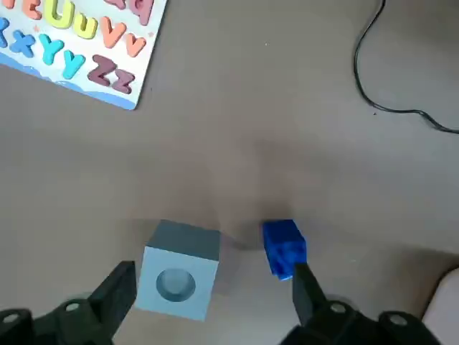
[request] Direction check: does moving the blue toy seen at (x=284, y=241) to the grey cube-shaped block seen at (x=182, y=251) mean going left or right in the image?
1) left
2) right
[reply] 1
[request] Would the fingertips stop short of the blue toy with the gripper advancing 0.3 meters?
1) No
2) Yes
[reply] 1
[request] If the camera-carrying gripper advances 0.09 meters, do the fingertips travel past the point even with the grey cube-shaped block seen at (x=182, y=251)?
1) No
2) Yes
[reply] 1
